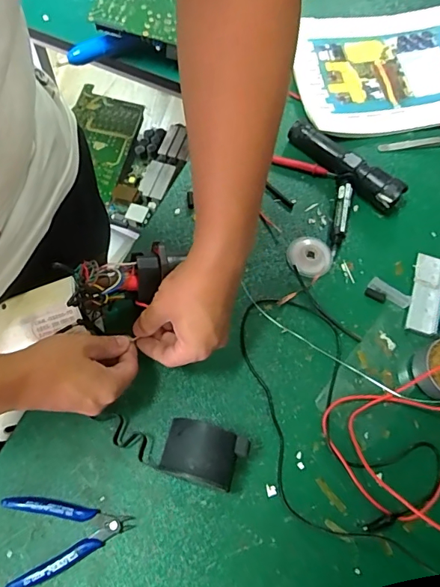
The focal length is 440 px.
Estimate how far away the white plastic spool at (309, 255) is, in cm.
52.7
